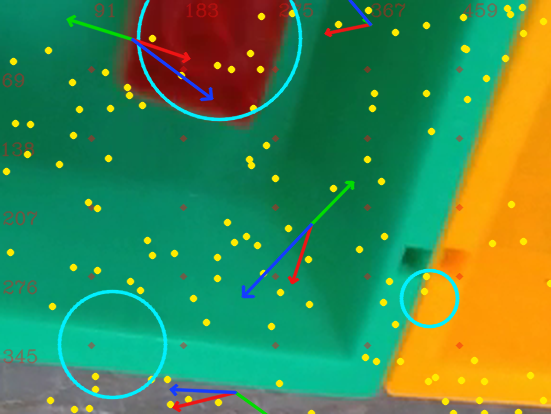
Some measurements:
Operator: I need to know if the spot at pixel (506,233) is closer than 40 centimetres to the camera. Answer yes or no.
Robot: Yes
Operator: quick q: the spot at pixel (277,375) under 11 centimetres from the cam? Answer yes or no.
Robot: No
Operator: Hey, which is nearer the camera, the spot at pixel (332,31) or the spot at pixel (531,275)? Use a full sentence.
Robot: Checking the spot at pixel (332,31) against the spot at pixel (531,275), the one with less depth is the spot at pixel (332,31).
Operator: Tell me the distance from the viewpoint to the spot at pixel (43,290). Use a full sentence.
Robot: The camera's distance to the spot at pixel (43,290) comes out to 14.9 centimetres.
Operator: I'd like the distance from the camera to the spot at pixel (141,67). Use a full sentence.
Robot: Judging by eye, the spot at pixel (141,67) is 17.9 centimetres from the camera.
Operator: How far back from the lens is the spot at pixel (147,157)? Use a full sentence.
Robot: In camera coordinates, the spot at pixel (147,157) has a depth of 20.7 centimetres.
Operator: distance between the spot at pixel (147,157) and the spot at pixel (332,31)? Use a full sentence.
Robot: As the crow flies, the spot at pixel (147,157) to the spot at pixel (332,31) is 6.1 centimetres.
